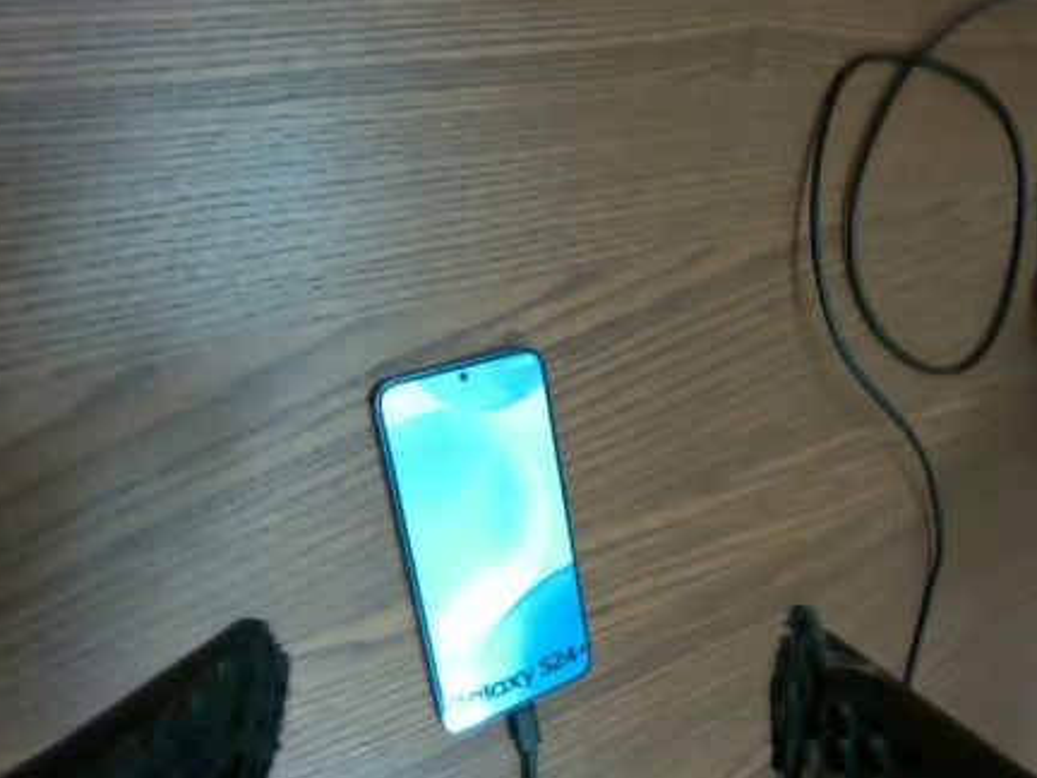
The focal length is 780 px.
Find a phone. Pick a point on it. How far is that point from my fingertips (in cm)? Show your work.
Where the fingertips would meet: at (531, 662), depth ≈ 9.5 cm
Phone: at (466, 411), depth ≈ 31.9 cm
Ahead = object depth − fingertip depth = 31.9 − 9.5 = 22.4 cm
Right of the fingertips ≈ -2.9 cm
Down from the fingertips ≈ -2.3 cm
Distance = √(ahead² + right² + down²) = √(22.4² + (-2.9)² + (-2.3)²) = 22.7 cm
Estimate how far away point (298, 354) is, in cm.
29.3
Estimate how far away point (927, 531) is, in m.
0.494
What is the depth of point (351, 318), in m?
0.301
